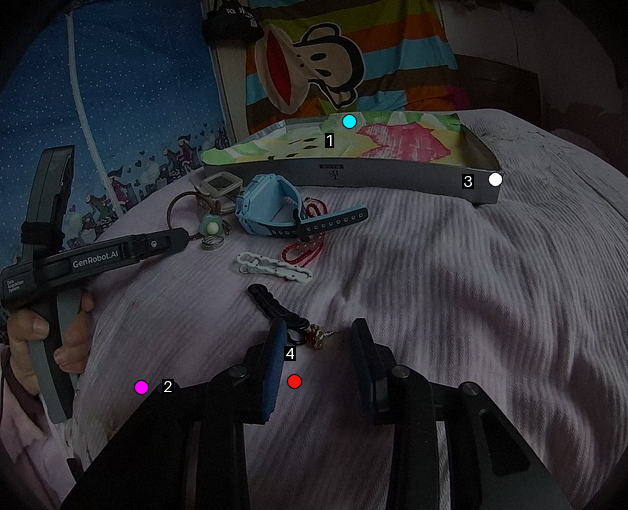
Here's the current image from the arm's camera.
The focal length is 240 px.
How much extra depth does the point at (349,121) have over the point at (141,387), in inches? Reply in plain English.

Looks like 11.3 in.

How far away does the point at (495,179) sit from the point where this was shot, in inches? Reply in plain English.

The depth is 6.2 in.

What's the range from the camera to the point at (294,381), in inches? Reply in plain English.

That's 4.1 in.

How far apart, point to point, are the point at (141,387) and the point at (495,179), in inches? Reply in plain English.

It's about 11.6 in.

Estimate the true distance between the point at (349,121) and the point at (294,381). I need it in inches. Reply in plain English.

Estimated: 16.7 in.

